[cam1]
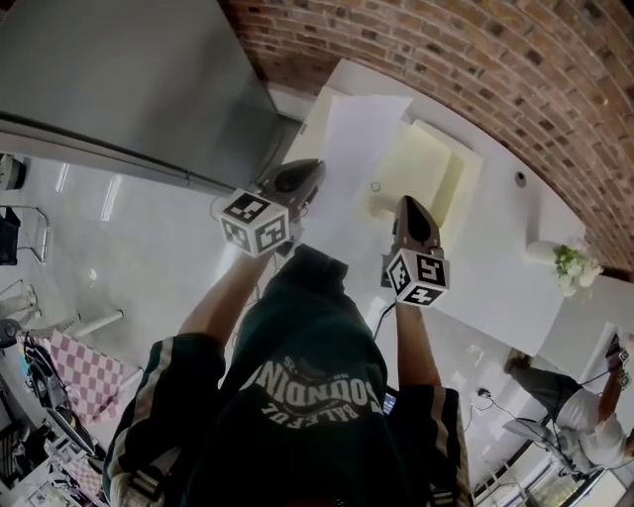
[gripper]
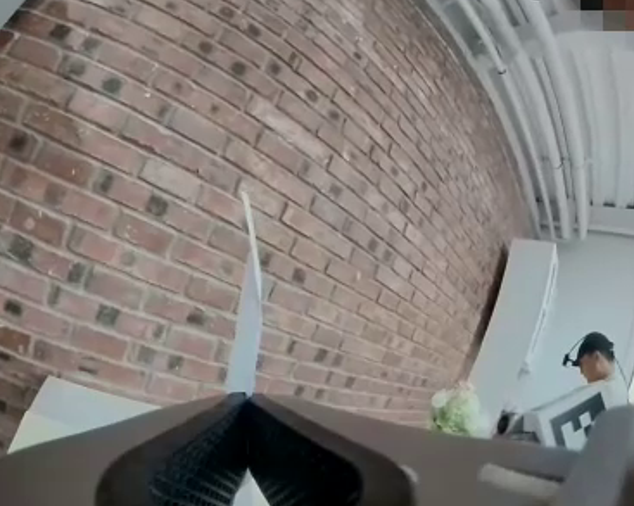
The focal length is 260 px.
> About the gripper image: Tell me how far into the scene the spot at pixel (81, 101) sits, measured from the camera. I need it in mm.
315 millimetres
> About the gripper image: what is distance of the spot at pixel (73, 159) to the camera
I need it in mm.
320 millimetres
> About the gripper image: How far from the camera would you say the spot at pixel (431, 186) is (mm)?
951 millimetres
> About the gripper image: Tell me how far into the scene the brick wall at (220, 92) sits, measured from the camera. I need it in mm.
474 millimetres
